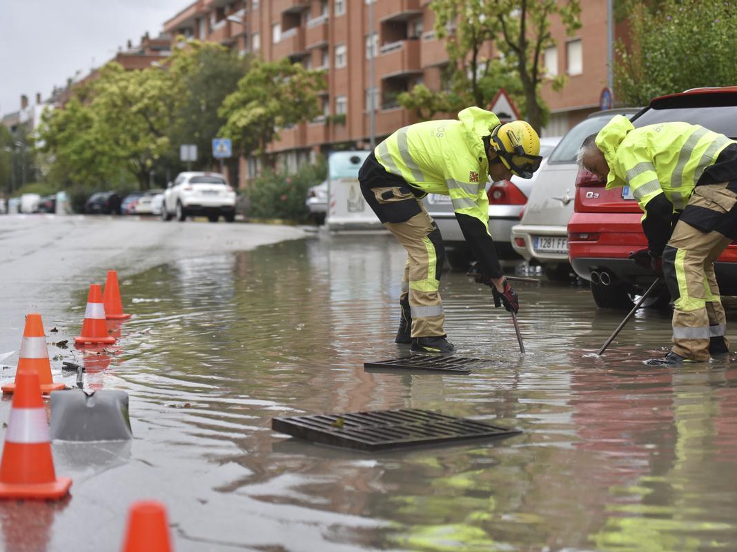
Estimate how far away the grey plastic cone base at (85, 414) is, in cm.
549.2
